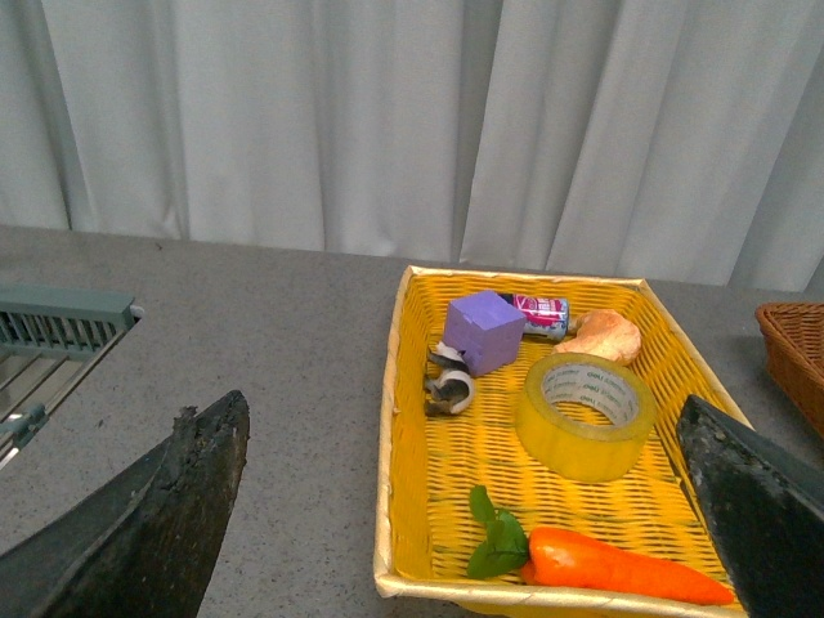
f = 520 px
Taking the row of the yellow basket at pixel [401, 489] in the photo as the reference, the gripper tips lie above it.
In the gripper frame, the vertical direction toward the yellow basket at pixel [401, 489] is down.
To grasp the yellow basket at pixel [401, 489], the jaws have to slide left.
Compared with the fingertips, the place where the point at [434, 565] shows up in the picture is lower.
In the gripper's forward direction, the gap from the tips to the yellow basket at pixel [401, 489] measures 162mm.
